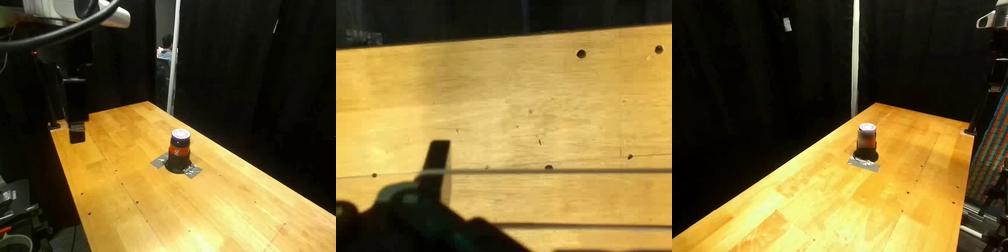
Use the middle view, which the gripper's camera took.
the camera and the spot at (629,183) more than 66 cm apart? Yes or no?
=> no
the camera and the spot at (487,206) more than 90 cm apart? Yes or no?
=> no
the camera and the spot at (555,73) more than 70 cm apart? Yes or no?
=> no
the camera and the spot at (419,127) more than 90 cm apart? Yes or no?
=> no
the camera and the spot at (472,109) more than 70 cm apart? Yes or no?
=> no
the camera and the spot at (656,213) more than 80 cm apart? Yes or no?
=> no
